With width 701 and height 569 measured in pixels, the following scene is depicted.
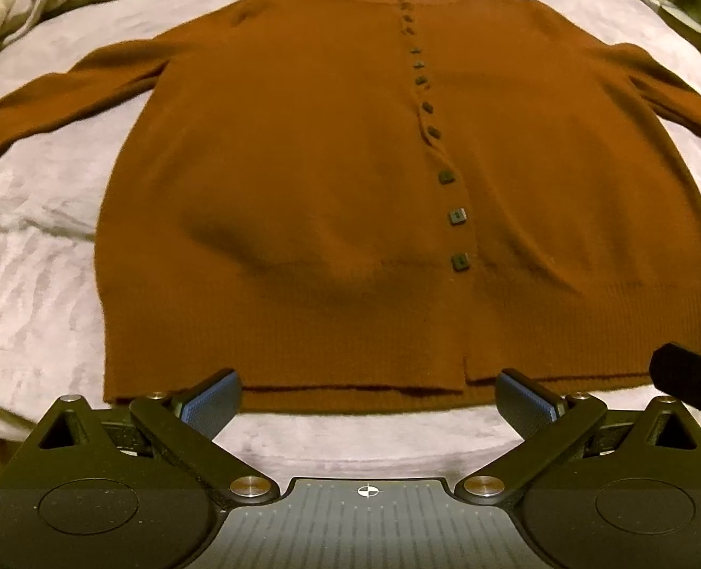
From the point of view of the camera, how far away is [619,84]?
29.6 centimetres

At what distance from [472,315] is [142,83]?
1.189ft

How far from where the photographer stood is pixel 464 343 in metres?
0.20

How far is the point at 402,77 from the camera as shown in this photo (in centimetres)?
29.7

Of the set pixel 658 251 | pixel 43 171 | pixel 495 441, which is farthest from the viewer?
pixel 43 171

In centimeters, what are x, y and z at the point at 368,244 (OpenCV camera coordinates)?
(1.0, -2.3, 22.2)

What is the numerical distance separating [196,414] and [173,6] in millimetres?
599

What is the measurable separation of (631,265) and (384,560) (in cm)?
25.7

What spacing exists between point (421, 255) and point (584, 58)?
0.35 meters

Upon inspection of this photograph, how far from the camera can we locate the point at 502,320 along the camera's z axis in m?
0.21

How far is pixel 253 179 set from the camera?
24.0 centimetres

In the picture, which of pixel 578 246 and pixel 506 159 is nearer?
pixel 578 246

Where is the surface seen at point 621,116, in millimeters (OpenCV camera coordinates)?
(255, -157, 280)

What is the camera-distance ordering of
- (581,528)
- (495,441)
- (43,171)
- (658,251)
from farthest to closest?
(43,171) > (658,251) > (495,441) > (581,528)

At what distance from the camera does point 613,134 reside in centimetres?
26.5

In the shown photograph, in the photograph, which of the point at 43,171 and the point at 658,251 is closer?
the point at 658,251

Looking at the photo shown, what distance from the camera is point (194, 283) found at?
0.21 m

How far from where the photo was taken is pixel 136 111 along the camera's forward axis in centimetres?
30.1

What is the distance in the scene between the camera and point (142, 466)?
2.40 inches

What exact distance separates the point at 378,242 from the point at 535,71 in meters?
0.26

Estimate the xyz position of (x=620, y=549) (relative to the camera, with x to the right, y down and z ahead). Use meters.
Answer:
(0.039, 0.040, 0.037)

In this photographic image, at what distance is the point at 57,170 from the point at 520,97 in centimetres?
41.3

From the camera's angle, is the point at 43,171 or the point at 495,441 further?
the point at 43,171
